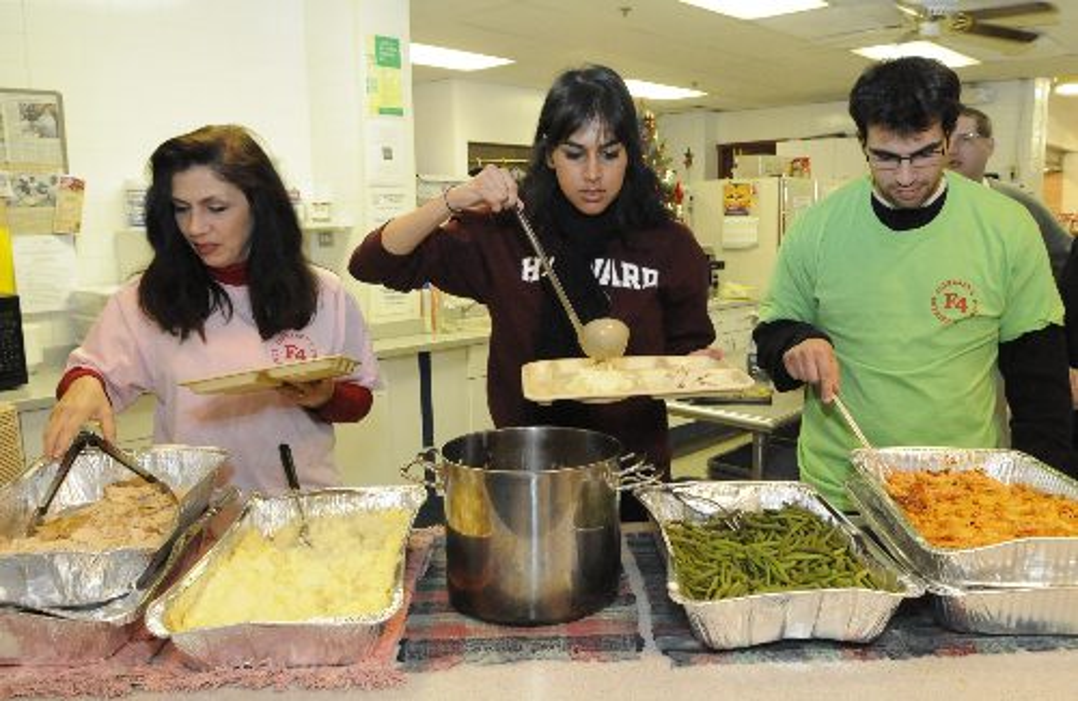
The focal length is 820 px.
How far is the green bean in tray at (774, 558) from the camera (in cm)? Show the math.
Edges: (675, 578), (872, 565)
Real span across the line of sight ~ 29.1 cm
Span in pixels = sqrt((872 - 675)**2 + (578 - 565)**2) = 197 px
Depth = focal length * real span / span in pixels = 820 * 29.1 / 197 = 121.1 cm
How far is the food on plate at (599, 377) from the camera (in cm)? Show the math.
Edges: (571, 383), (633, 383)
Real span across the line of sight ~ 11.0 cm
Span in pixels = 633 - 571 = 62 px
Depth = focal length * real span / span in pixels = 820 * 11.0 / 62 = 145.5 cm
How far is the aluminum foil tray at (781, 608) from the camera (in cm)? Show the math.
Edges: (666, 589), (915, 577)
Real span across the line of sight ~ 32.9 cm
Span in pixels = sqrt((915 - 666)**2 + (589 - 577)**2) = 249 px
Depth = focal length * real span / span in pixels = 820 * 32.9 / 249 = 108.3 cm
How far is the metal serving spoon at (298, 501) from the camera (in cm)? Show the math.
Edges: (284, 443), (306, 545)
Real span across the line of sight ~ 17.7 cm
Span in pixels = sqrt((306 - 284)**2 + (545 - 443)**2) = 104 px
Depth = focal length * real span / span in pixels = 820 * 17.7 / 104 = 139.6 cm
